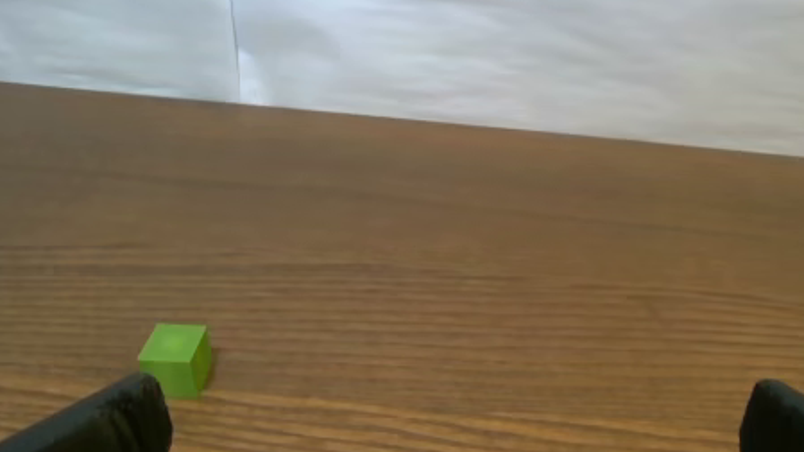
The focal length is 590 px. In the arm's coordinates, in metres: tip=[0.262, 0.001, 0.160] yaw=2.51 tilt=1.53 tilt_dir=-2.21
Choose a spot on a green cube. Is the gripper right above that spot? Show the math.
Green cube: pixel (174, 359)
Where the gripper would land: below the image
Gap right in the image ~ -0.133 m
Gap up in the image ~ 0.149 m
Image right, in the arm's axes = (cos(yaw), sin(yaw)) = (cos(2.51), sin(2.51)) = (-0.807, 0.590)
Image up, in the arm's axes = (-sin(yaw), cos(yaw)) = (-0.590, -0.807)
Move = gap right * image right + gap up * image up = -0.133 * (-0.807, 0.590) + 0.149 * (-0.590, -0.807) = (0.019, -0.199) m
Target = tip + move = (0.262, 0.001) + (0.019, -0.199) = (0.281, -0.198) m
Length of the move = sqrt(0.019**2 + (-0.199)**2) = 0.200 m
Lined up (within 0.02 m)? 0.200 >= 0.02, so no
